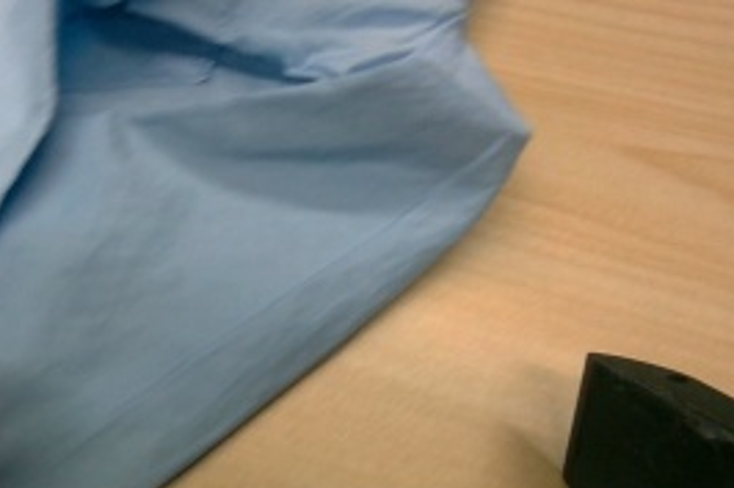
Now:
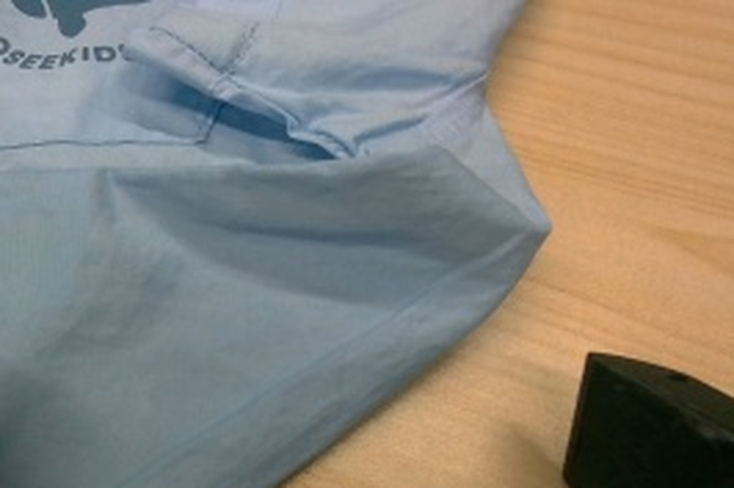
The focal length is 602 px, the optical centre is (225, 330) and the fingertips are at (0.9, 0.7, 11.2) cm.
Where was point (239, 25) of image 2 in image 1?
out of view
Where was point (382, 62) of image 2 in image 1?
[370, 1]
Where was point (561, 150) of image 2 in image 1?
[535, 82]
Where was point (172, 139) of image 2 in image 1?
[177, 81]
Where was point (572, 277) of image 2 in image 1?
[550, 192]
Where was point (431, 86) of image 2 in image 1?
[416, 23]
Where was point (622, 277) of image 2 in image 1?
[595, 190]
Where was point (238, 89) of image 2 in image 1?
[236, 33]
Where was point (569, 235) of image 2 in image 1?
[546, 157]
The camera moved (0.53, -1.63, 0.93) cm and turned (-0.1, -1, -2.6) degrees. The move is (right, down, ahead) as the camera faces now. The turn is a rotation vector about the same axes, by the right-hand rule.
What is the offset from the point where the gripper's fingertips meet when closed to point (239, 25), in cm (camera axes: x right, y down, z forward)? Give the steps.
In image 1: out of view, so can't triangulate
Depth ≈ 12.2 cm
Right of the camera = (x − centre x) × depth / focal length = (239 − 225) × 12.2 / 602 = 0.3 cm
Down from the camera = (y − centre y) × depth / focal length = (25 − 330) × 12.2 / 602 = -6.2 cm
Offset = (right, down, depth) − fingertips = (0.3, -6.2, 12.2) − (0.9, 0.7, 11.2) = (-0.6, -6.9, 1.0) cm
Between the fingers? no
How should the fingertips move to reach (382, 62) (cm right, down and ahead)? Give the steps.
In image 1: (370, 1)
Lens distortion: small
Corrected for the turn = (370, 1) rotated by (0.1, 1, 2.6) degrees = (396, 5)
Shift in y = 5 − 62 = -57 px
Pixels from centre = 5 − 330 = -325 px
Depth = (focal length × move down − pixels from centre × move ahead) / shift = (602 × (-1.63) − (-325) × 0.93) / (-57) = (-981.26 − (-302.25)) / (-57) = -679.01 / (-57) = 11.9 cm
Right of the camera = (x − centre x) × depth / focal length = (382 − 225) × 11.9 / 602 = 3.1 cm
Down from the camera = (y − centre y) × depth / focal length = (62 − 330) × 11.9 / 602 = -5.3 cm
Offset = (right, down, depth) − fingertips = (3.1, -5.3, 11.9) − (0.9, 0.7, 11.2) = (2.2, -6.0, 0.7) cm
Between the fingers? no
